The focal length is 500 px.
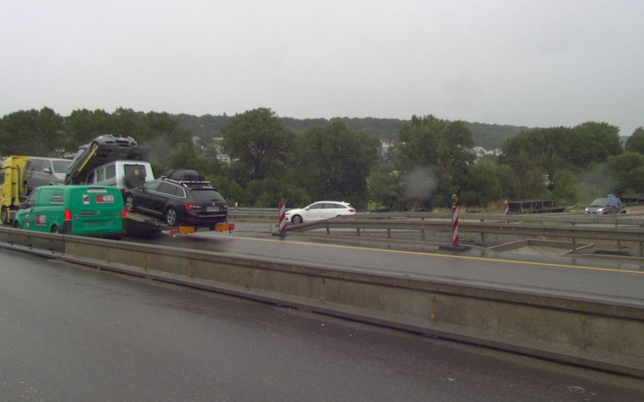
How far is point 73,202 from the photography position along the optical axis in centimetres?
1371

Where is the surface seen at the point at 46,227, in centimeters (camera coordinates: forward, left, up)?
(1483, 822, -76)

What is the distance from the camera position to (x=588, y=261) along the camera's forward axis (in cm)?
1166

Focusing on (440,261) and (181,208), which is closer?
(440,261)

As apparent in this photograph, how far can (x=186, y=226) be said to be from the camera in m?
15.7

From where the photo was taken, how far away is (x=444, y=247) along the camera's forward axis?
45.4 ft

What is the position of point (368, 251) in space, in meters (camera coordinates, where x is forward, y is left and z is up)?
(13.60, -1.28, -1.33)

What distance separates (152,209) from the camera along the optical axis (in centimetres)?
1691

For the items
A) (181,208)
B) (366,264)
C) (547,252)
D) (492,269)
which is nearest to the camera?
(492,269)

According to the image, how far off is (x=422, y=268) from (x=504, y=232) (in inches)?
178

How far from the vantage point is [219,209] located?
15.7 metres

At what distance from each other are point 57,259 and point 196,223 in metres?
4.72

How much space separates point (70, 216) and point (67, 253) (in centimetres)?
265

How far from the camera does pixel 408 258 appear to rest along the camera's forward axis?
1222 cm

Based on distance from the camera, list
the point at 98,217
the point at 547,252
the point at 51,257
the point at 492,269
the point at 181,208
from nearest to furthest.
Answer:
the point at 492,269 → the point at 51,257 → the point at 98,217 → the point at 547,252 → the point at 181,208

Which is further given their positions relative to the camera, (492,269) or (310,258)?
(310,258)

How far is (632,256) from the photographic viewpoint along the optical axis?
11.7m

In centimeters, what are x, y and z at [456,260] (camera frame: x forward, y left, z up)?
(1165, -315, -135)

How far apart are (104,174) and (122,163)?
99 centimetres

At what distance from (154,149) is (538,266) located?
15775 millimetres

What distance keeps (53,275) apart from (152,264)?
2.22 meters

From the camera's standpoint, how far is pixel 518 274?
944 centimetres
